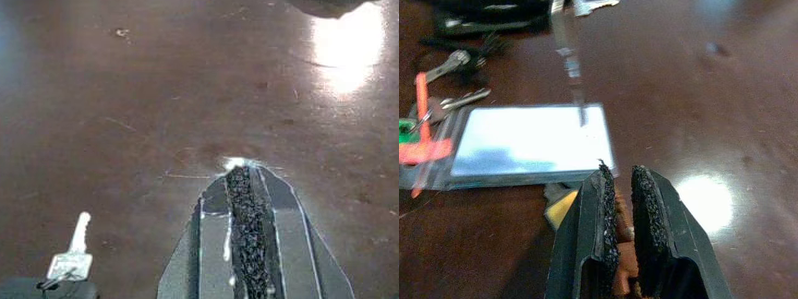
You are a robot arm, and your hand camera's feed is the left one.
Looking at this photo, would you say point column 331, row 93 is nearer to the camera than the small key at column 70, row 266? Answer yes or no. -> No
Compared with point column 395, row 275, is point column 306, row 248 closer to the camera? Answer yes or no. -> Yes
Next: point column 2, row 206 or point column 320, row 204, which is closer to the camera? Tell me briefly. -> point column 320, row 204
